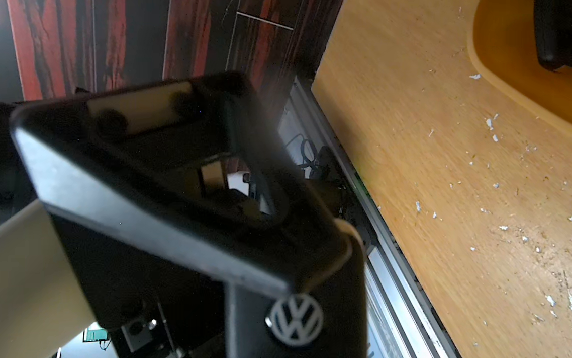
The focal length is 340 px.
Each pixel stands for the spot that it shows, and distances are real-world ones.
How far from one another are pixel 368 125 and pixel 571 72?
24.7 centimetres

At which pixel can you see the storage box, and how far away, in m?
[492,53], 0.258 m

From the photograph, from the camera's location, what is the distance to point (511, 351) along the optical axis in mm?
271

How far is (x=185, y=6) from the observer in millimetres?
595

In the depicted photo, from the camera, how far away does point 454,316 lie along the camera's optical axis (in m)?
0.322

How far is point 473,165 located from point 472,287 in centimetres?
10.6

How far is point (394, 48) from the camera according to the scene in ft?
1.459

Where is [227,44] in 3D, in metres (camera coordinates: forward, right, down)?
(0.654, -0.110, -0.235)

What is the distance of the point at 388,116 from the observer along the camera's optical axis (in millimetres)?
442

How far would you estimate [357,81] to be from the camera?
0.515m

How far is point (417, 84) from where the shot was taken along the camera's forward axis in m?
0.401

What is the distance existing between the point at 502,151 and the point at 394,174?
0.445ft

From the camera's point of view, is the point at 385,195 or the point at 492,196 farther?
the point at 385,195

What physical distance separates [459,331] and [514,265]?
83mm

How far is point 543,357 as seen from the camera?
9.82 inches

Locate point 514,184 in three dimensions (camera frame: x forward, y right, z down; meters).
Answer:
(0.284, 0.192, 0.005)

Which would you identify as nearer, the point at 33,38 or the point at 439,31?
the point at 439,31

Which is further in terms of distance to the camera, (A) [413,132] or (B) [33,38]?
(B) [33,38]
